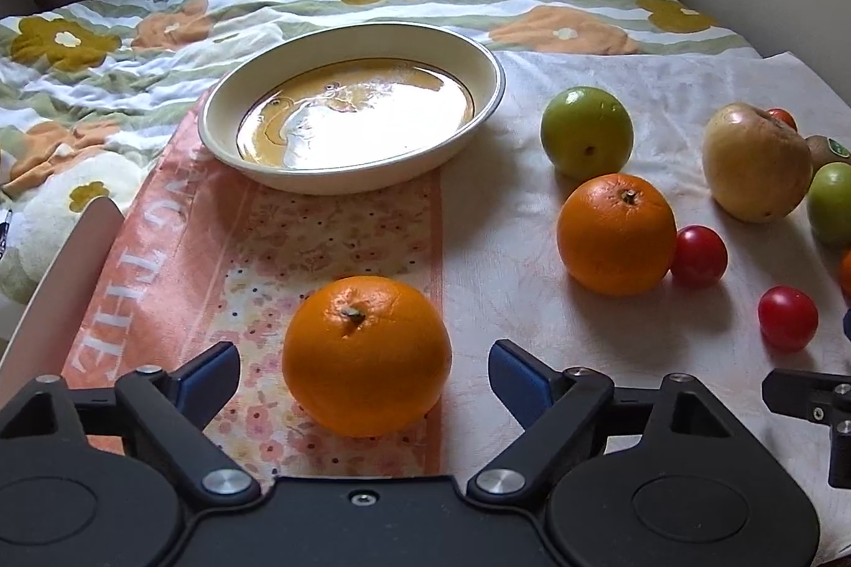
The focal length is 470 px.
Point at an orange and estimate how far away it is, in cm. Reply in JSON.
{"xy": [367, 356], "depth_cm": 14.4}
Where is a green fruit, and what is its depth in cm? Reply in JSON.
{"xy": [585, 132], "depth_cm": 21.8}
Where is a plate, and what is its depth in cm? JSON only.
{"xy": [358, 107], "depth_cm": 31.5}
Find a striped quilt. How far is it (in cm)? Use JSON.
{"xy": [56, 109], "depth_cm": 83.3}
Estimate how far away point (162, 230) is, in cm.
25.9
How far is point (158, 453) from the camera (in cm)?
7.0
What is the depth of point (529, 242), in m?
0.221
